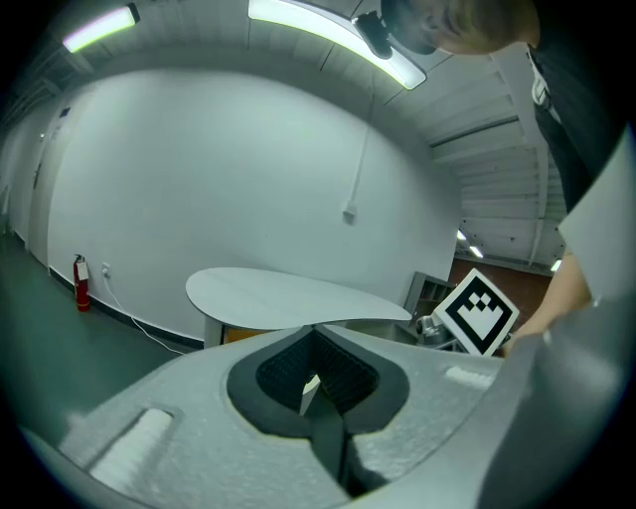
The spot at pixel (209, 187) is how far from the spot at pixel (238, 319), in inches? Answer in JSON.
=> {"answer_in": 33}
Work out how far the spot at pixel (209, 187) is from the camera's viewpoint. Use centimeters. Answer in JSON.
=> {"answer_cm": 77}
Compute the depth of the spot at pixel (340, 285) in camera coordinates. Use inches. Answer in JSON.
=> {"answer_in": 43}
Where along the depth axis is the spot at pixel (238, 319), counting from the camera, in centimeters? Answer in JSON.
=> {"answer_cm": 35}
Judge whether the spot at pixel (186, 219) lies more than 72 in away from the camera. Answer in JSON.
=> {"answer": false}
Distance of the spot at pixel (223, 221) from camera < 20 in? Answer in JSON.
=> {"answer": false}
